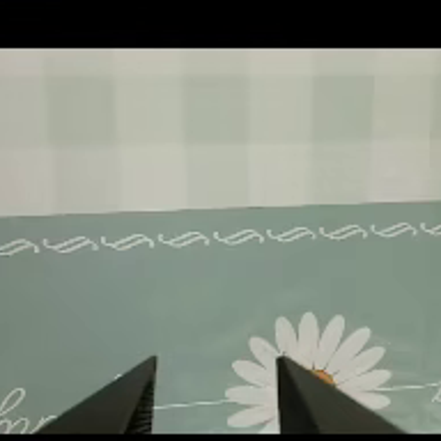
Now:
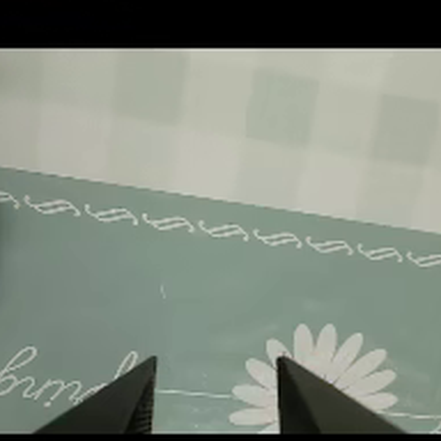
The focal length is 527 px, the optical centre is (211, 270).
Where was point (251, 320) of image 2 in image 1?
[229, 322]
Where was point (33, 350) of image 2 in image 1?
[21, 391]
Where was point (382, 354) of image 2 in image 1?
[367, 333]
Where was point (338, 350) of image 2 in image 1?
[322, 336]
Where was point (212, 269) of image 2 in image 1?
[180, 279]
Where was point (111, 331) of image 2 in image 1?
[93, 358]
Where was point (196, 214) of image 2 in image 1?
[154, 229]
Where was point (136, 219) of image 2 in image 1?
[95, 244]
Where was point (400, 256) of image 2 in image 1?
[364, 231]
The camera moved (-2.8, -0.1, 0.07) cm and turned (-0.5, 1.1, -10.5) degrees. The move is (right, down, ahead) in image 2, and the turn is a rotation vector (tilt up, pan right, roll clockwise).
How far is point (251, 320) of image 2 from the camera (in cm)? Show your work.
In image 1: (229, 322)
Lens distortion: small
With the camera's turn undone = (229, 322) rotated by (0.5, -1.1, 10.5) degrees = (210, 319)
Parallax in x = 210 - 251 = -41 px
Pixels from centre = 210 - 211 = -1 px
Depth = (focal length * move right - pixels from centre * move ahead) / parallax = (527 * (-2.8) - (-1) * 0.07) / (-41) = (-1475.6 - (-0.07)) / (-41) = -1475.53 / (-41) = 36.0 cm
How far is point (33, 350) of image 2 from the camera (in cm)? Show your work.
In image 1: (21, 391)
Lens distortion: small
With the camera's turn undone = (21, 391) rotated by (0.5, -1.1, 10.5) degrees = (-9, 349)
Parallax in x = -9 - 33 = -42 px
Pixels from centre = -9 - 211 = -220 px
Depth = (focal length * move right - pixels from centre * move ahead) / parallax = (527 * (-2.8) - (-220) * 0.07) / (-42) = (-1475.6 - (-15.4)) / (-42) = -1460.2 / (-42) = 34.8 cm
